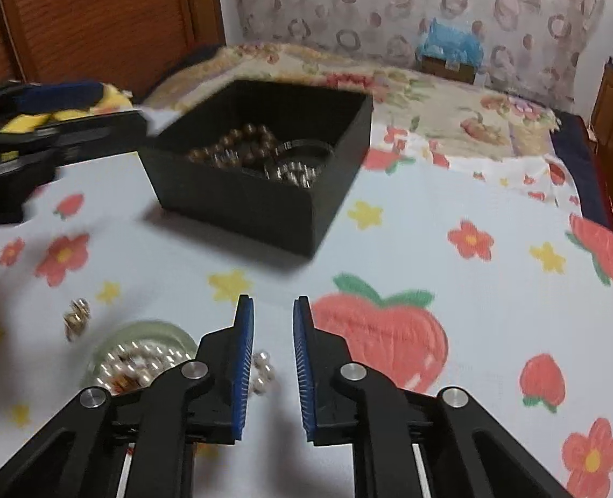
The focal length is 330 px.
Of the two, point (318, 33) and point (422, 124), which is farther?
point (318, 33)

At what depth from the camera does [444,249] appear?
20.6 cm

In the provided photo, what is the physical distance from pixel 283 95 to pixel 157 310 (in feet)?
0.652

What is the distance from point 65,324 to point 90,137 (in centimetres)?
13.7

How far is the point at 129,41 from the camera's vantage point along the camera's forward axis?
0.843m

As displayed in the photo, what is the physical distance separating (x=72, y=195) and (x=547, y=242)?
0.414m

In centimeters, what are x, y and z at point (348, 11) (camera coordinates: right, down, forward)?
(28.8, -140.2, 159.8)

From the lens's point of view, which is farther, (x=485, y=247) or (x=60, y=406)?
(x=485, y=247)

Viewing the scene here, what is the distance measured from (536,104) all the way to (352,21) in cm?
122.2

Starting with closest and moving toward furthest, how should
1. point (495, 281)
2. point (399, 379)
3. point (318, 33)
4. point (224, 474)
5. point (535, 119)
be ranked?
point (224, 474)
point (399, 379)
point (495, 281)
point (535, 119)
point (318, 33)

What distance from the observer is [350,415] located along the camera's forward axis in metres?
0.073

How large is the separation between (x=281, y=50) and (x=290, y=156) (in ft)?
3.889

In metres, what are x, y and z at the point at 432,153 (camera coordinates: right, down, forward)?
(0.283, -0.204, 0.673)

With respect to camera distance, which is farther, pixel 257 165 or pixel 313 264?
pixel 257 165

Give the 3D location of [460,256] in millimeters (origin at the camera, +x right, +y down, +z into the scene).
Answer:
(102, 6, 201)

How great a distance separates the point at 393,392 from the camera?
0.077 meters

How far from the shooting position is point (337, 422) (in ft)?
0.233

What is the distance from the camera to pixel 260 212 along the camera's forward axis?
0.622ft

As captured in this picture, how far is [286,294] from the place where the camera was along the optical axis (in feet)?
0.620

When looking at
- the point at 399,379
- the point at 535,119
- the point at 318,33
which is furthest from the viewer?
the point at 318,33

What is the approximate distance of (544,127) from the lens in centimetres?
88.2

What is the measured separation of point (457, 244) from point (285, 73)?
112.8 centimetres

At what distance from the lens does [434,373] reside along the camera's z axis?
0.154m
